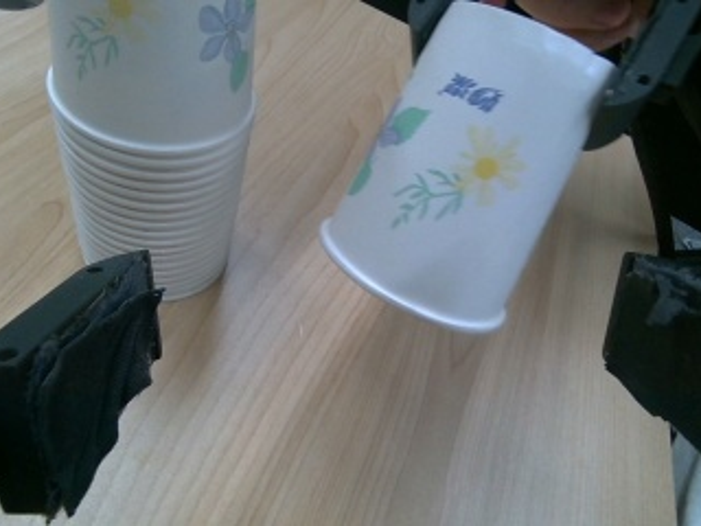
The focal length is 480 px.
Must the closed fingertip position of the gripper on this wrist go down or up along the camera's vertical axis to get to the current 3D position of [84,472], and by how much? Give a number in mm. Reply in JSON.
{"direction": "down", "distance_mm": 21}

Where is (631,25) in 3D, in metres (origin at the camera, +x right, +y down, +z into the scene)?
(0.096, -0.081, 0.165)

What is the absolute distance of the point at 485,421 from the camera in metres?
0.238

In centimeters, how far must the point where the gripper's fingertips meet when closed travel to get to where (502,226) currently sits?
4.8

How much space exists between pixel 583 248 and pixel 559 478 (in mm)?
176

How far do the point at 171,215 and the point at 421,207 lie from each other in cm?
10.0

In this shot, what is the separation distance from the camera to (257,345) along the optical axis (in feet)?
0.741

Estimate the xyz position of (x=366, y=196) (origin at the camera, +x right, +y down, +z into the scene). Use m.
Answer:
(0.005, -0.020, 0.146)

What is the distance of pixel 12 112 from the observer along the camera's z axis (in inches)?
10.47

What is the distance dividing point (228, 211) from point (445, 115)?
0.355 ft

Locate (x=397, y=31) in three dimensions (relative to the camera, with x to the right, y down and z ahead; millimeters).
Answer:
(46, -230, 474)

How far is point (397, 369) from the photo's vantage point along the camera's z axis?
241mm

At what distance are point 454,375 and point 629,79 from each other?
164mm

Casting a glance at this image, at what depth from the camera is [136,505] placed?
17.2 centimetres

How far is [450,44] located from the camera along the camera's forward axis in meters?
0.134

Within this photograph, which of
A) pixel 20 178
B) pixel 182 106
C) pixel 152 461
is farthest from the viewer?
pixel 20 178

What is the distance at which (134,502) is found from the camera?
0.173 metres

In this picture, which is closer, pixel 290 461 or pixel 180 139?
pixel 180 139

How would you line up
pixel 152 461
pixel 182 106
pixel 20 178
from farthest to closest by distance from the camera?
pixel 20 178 > pixel 152 461 > pixel 182 106

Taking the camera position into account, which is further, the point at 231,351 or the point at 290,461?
the point at 231,351

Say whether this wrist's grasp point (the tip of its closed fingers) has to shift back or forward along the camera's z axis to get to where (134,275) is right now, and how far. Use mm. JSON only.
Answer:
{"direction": "back", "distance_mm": 36}

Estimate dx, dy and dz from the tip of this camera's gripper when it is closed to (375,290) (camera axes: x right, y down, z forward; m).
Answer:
(0.002, 0.001, 0.028)

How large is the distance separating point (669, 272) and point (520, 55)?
0.074 metres

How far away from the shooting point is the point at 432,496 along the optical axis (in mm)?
208

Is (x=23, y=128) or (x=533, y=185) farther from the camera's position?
(x=23, y=128)

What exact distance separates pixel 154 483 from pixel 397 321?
139 mm

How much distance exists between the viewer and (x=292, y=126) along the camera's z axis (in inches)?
13.14
